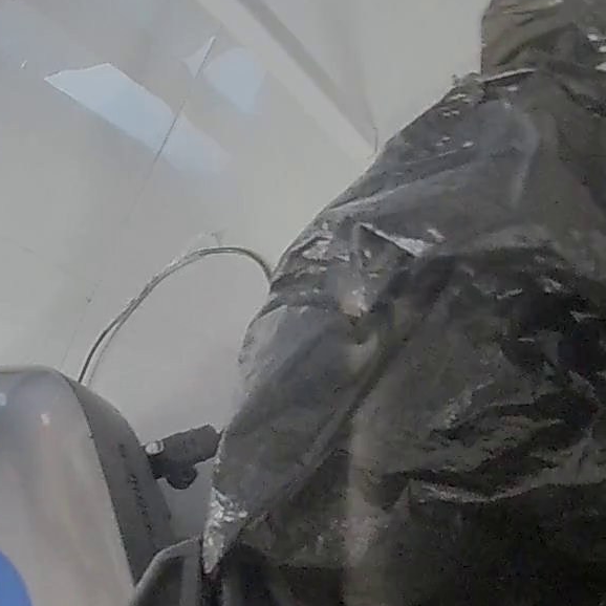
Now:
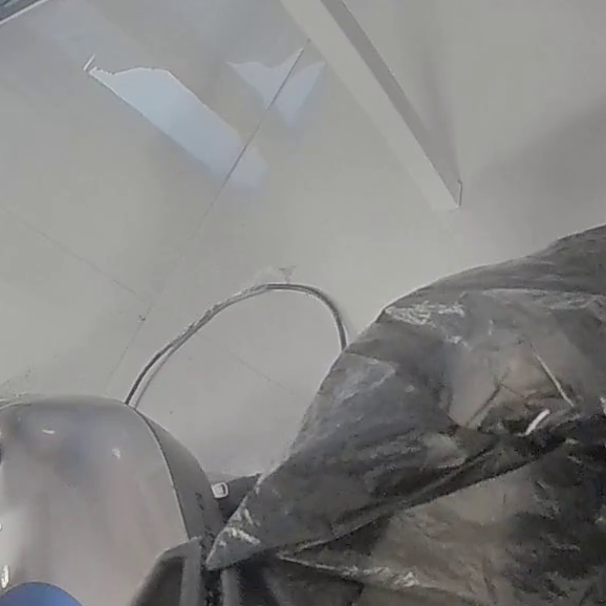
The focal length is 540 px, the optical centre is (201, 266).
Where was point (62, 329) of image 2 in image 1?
[15, 322]
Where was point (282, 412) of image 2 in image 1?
[223, 372]
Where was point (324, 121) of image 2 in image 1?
[246, 88]
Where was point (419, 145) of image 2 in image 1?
[324, 93]
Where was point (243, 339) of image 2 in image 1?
[183, 307]
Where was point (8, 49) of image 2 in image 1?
out of view
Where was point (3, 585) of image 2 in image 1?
out of view
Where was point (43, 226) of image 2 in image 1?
out of view
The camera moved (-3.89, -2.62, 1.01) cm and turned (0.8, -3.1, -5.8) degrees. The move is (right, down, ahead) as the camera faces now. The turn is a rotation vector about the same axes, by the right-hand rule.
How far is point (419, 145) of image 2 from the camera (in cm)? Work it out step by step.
In image 1: (324, 93)
Lens distortion: too large to triangulate
Depth ≈ 42.0 cm
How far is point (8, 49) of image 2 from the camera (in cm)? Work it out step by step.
In image 1: out of view, so can't triangulate
Depth ≈ 226.6 cm
